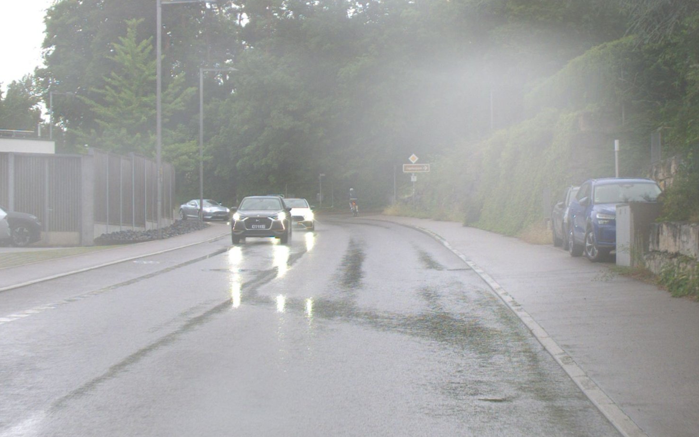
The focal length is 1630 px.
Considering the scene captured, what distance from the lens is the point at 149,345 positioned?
646 inches

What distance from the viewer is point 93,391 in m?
12.6

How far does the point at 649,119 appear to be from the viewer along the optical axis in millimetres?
45412

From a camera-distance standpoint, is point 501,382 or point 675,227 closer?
point 501,382

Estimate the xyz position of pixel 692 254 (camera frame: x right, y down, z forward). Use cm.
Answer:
(515, 54, 2459)

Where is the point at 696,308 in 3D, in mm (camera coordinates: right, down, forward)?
(4369, 1124, 20629)

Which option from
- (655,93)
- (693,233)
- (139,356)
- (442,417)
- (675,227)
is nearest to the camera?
(442,417)

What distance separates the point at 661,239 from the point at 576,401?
1640 cm

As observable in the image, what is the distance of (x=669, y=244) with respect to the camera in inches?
1049

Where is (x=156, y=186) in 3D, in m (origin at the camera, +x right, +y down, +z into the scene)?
(-7.40, -1.22, 62.33)

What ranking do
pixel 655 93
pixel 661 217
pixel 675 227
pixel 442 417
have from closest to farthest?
pixel 442 417 → pixel 675 227 → pixel 661 217 → pixel 655 93

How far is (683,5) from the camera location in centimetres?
2908

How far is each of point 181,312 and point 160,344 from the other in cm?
451

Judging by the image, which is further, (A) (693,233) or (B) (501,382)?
(A) (693,233)

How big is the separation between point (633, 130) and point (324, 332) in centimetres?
2864

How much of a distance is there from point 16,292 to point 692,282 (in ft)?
32.7

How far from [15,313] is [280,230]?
31.8m

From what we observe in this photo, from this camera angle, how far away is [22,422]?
35.7ft

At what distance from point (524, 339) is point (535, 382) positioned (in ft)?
13.0

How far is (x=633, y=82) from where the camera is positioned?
45.7m

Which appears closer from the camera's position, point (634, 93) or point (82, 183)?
point (634, 93)

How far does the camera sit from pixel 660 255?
28362 millimetres

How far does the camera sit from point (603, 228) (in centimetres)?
3265
